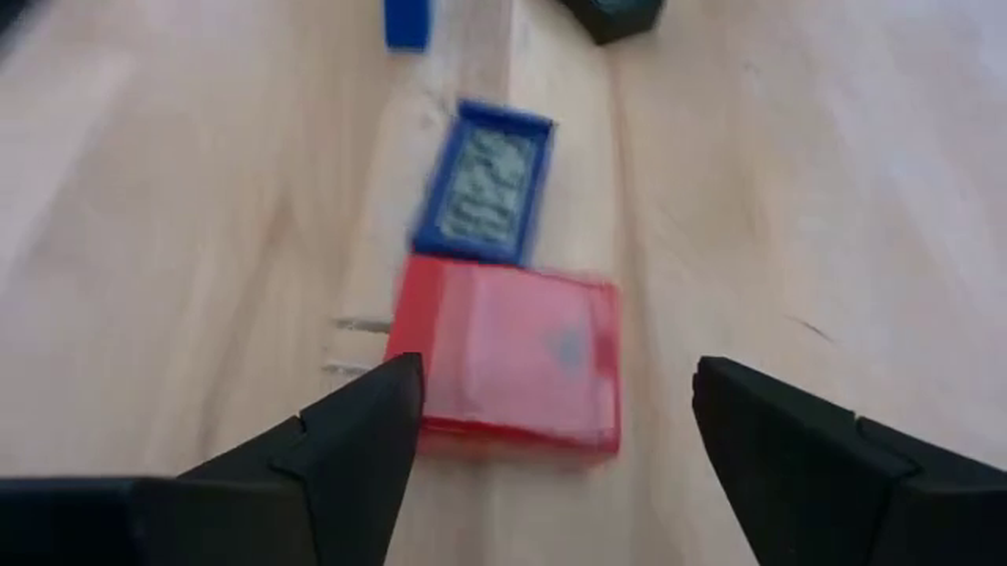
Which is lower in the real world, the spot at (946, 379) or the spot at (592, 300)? spot at (946, 379)
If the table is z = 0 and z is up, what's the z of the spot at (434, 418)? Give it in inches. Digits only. 0.9
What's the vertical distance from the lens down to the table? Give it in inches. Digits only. 5.2
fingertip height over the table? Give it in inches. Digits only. 1.1
